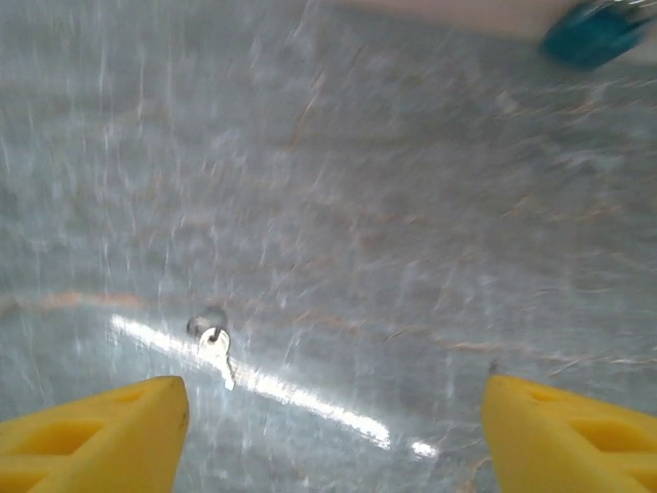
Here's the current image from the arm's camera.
Suppose the gripper picks items starting from the bottom of the frame and working up. Which of the thin metal key at <216, 349> or the padlock at <596, 31> does it pick first?
=> the thin metal key
Which side edge of the image is the thin metal key at <216, 349> not nearer to than the padlock at <596, 31>, left or right?
=> right
Seen from the reverse side of a transparent slide of this photo, which side of the padlock at <596, 31> is the thin metal key at <216, 349> on: right or left?
=> right
